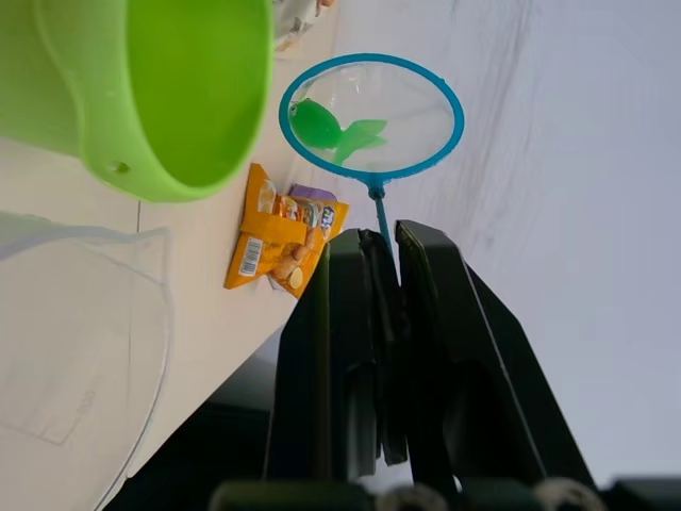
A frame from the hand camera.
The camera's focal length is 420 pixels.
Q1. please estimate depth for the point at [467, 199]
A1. 67.7 centimetres

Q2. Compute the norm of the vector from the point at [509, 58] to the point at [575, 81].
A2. 10.3 centimetres

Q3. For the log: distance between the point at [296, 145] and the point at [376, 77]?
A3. 5.0 centimetres

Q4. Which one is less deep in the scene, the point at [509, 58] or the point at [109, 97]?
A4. the point at [109, 97]

